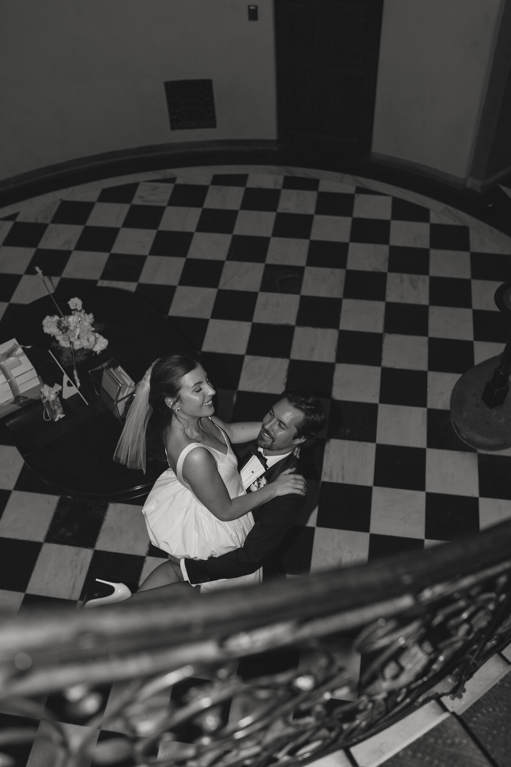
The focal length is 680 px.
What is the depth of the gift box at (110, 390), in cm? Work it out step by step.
Edges: (90, 371), (126, 415)
Actual size ≈ 34.8 cm
Size in pixels = √((126 − 90)² + (415 − 371)²) = 57 px
Depth = focal length × actual size ÷ size in pixels = 680 × 34.8 ÷ 57 = 415.2 cm
